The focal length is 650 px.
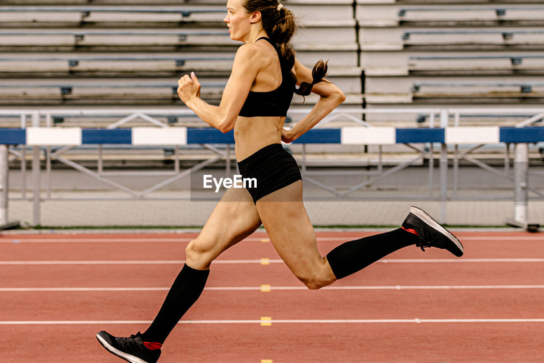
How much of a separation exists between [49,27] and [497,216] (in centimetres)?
1173

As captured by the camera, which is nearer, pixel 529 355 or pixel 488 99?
pixel 529 355

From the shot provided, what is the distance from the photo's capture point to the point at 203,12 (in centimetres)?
1574

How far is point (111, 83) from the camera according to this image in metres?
15.5

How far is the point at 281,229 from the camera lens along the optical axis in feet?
9.04

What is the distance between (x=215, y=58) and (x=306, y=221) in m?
13.0

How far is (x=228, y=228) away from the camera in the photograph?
9.21 feet

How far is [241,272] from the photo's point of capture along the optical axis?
5.55 meters

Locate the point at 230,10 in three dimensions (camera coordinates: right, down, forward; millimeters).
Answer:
(-173, -721, 2748)

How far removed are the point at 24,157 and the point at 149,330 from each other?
21.2ft

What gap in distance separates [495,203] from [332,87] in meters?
8.92

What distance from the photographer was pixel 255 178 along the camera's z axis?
2771 millimetres

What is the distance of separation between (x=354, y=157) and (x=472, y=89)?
3459 mm

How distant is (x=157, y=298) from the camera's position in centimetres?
462

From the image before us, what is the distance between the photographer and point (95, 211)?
10133 mm

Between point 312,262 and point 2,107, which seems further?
point 2,107

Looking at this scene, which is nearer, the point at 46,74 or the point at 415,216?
the point at 415,216

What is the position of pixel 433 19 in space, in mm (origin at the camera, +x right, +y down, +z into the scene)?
(3917, -3912, 15742)

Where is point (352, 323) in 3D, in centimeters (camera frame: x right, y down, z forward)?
(49, 87, 397)

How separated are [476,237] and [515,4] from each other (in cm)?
1067

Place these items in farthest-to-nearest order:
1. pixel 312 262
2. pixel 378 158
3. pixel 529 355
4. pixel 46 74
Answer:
pixel 46 74 → pixel 378 158 → pixel 529 355 → pixel 312 262

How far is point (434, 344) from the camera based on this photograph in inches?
140

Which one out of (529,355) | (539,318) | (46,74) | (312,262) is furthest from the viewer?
(46,74)
